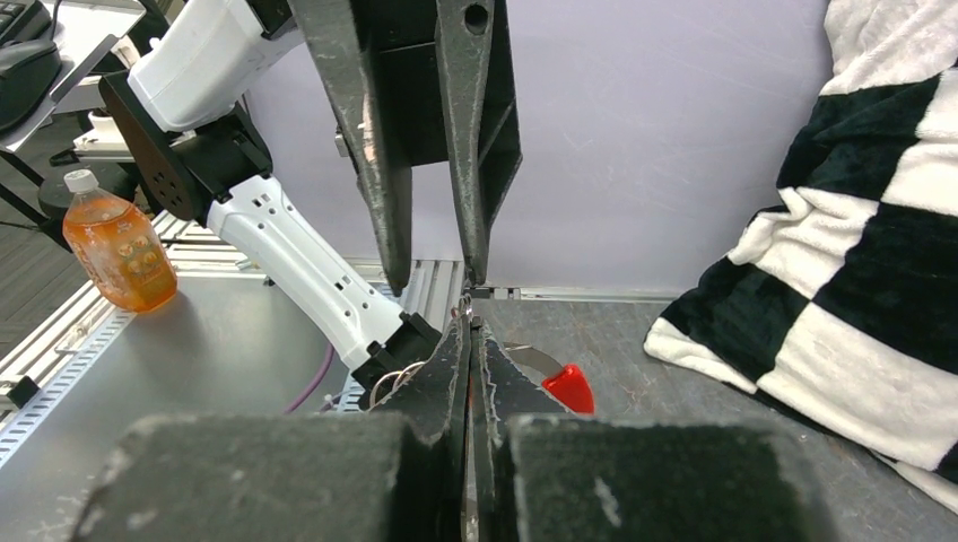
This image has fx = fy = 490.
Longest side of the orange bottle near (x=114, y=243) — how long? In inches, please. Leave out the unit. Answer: 8
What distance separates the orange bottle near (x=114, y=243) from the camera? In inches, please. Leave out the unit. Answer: 25
